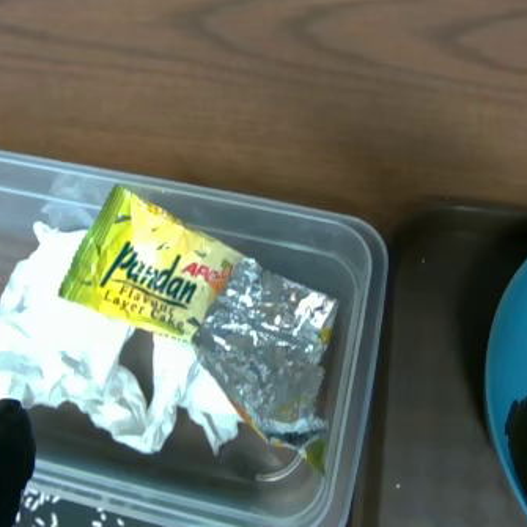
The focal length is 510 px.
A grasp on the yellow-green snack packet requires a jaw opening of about 6.5 centimeters.
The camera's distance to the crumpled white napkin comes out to 25.4 centimeters.
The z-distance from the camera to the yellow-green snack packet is 24.2 centimeters.
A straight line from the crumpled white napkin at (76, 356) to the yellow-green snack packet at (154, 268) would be 6.2 centimeters long.
